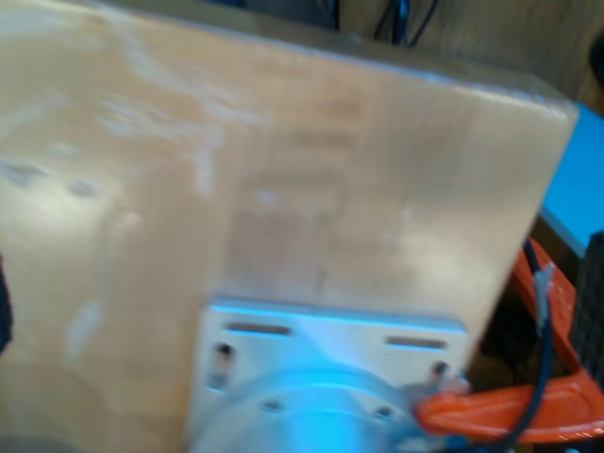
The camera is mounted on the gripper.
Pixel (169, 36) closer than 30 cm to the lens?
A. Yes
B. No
A.
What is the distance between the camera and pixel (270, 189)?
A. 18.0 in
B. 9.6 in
B.
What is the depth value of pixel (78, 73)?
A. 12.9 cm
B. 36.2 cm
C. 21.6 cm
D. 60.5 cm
C.
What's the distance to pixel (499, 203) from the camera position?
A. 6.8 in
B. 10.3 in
B.
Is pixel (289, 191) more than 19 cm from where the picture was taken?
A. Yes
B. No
A.
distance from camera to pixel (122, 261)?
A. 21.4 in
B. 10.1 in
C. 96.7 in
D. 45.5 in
B.
